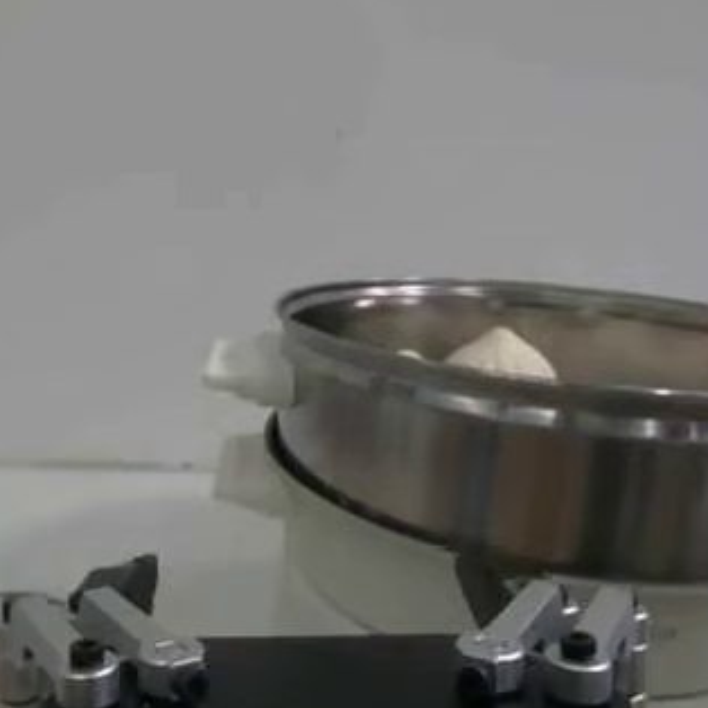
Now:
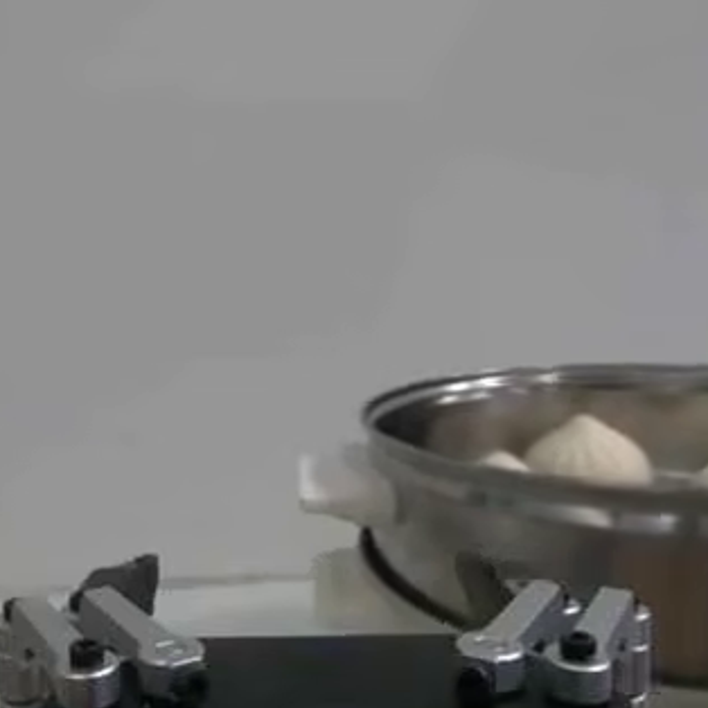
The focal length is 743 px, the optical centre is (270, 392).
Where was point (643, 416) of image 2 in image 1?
[556, 333]
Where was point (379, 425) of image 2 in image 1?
[298, 316]
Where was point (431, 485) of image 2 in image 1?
[325, 367]
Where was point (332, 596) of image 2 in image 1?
[233, 473]
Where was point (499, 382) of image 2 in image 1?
[421, 290]
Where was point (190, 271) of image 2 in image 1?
[144, 154]
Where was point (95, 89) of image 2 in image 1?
out of view
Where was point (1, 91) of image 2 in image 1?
out of view
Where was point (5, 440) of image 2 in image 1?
out of view
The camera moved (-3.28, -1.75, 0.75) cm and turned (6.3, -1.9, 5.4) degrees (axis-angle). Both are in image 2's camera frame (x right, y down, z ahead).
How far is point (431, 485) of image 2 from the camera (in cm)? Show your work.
Match in image 1: (325, 367)
Lens distortion: small
Corrected for the turn = (325, 367) rotated by (-6.3, 1.9, -5.4) degrees = (351, 442)
Shift in x = 351 - 431 = -80 px
Pixels from centre = 351 - 270 = 81 px
Depth = (focal length * move right - pixels from centre * move ahead) / shift = (743 * (-3.28) - 81 * 0.75) / (-80) = (-2437.04 - 60.75) / (-80) = -2497.79 / (-80) = 31.2 cm
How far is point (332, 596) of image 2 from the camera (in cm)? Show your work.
Match in image 1: (233, 473)
Lens distortion: small
Corrected for the turn = (233, 473) rotated by (-6.3, 1.9, -5.4) degrees = (269, 559)
Shift in x = 269 - 332 = -63 px
Pixels from centre = 269 - 270 = -1 px
Depth = (focal length * move right - pixels from centre * move ahead) / shift = (743 * (-3.28) - (-1) * 0.75) / (-63) = (-2437.04 - (-0.75)) / (-63) = -2436.29 / (-63) = 38.7 cm
